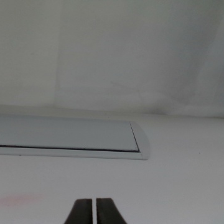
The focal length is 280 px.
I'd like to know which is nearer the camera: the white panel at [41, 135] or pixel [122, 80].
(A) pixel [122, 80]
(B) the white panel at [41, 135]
(B)
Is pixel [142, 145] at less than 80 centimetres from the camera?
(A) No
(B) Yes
(B)
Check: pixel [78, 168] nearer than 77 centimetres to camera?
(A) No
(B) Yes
(B)
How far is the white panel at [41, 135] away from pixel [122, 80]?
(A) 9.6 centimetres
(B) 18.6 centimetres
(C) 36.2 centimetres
(B)
